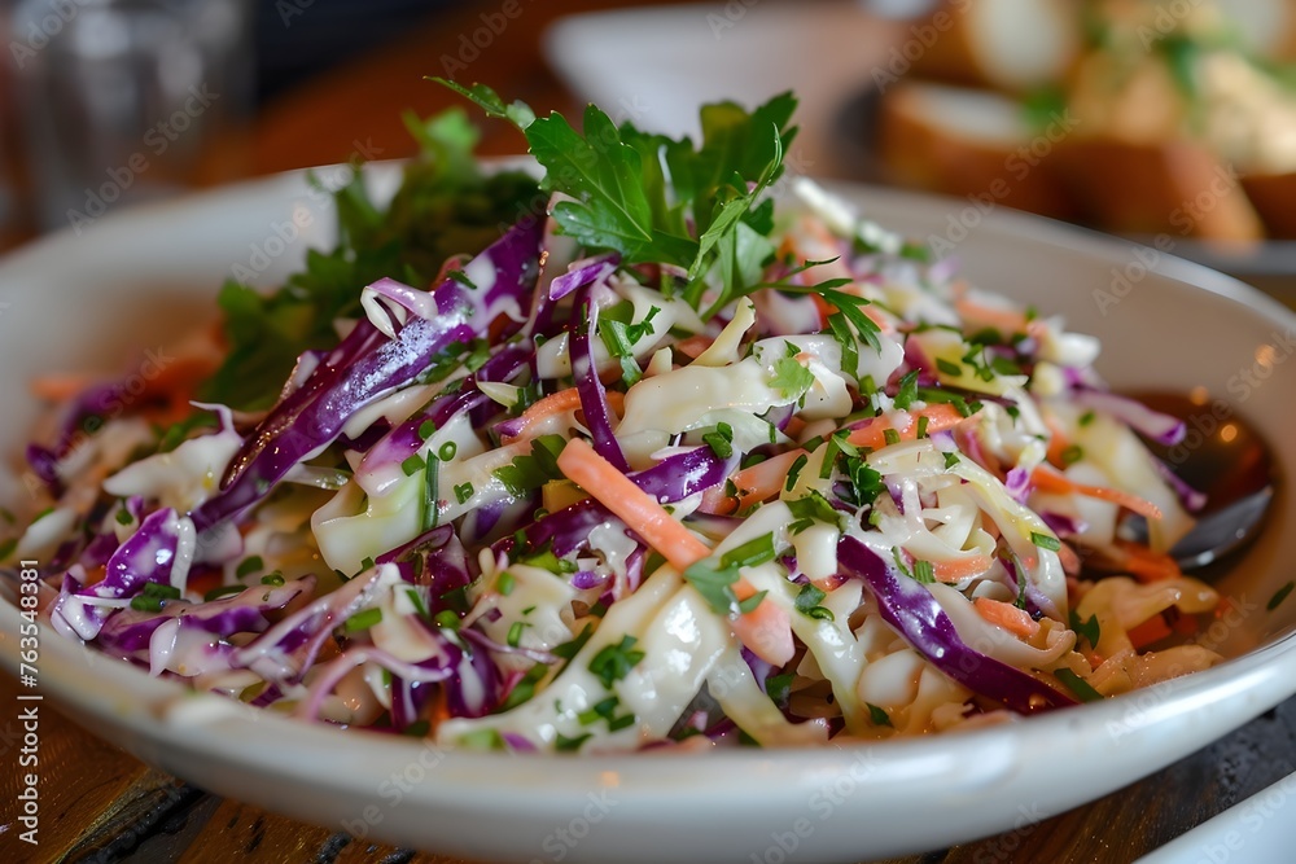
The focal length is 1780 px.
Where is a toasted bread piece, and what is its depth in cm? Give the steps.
Pixel: (1159, 189)
Endpoints: (1060, 163), (1257, 215)
Apparent size = sqrt((1257 - 1060)**2 + (215 - 163)**2) = 204 px
Actual size ~ 5.9 cm
Depth = focal length * actual size / apparent size = 1780 * 5.9 / 204 = 51.5 cm
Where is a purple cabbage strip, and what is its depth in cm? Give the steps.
Pixel: (373, 375)
Endpoints: (192, 514), (539, 242)
Apparent size = sqrt((539 - 192)**2 + (514 - 242)**2) = 441 px
Actual size ~ 7.4 cm
Depth = focal length * actual size / apparent size = 1780 * 7.4 / 441 = 29.9 cm
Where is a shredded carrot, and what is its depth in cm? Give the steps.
Pixel: (673, 544)
Endpoints: (567, 446), (792, 650)
Apparent size = sqrt((792 - 567)**2 + (650 - 446)**2) = 304 px
Actual size ~ 4.6 cm
Depth = focal length * actual size / apparent size = 1780 * 4.6 / 304 = 26.9 cm
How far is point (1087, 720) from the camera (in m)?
0.239
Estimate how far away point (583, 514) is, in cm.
27.3
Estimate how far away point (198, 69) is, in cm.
59.3
